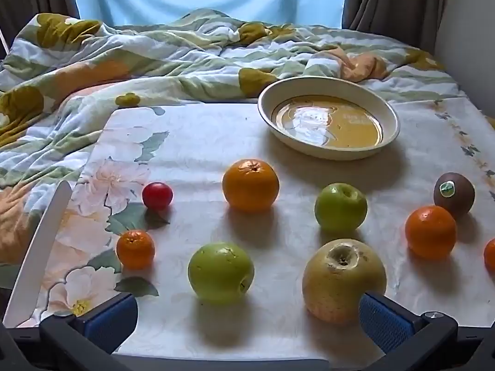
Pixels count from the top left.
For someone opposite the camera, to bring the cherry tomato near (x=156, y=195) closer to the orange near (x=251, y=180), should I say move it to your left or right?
Left

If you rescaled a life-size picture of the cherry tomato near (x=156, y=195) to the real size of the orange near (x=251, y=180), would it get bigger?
Yes

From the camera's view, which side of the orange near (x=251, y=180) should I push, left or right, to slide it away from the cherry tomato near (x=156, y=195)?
Left

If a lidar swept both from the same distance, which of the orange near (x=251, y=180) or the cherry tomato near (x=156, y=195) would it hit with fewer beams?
The cherry tomato

